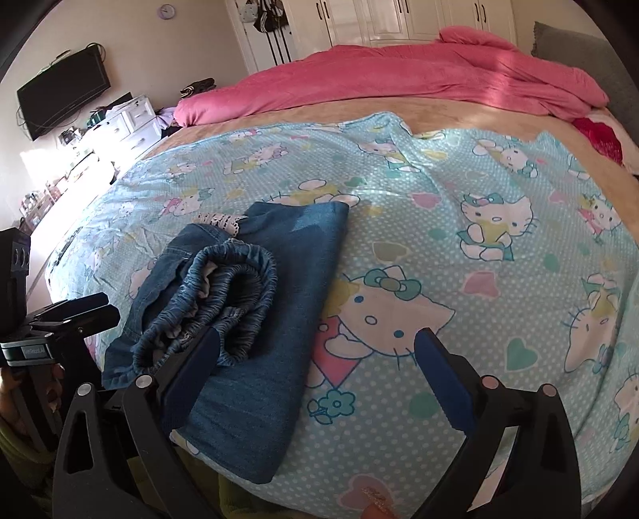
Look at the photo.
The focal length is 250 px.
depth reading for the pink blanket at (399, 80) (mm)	533
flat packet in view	no
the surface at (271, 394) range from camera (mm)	133
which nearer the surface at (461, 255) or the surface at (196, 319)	surface at (196, 319)
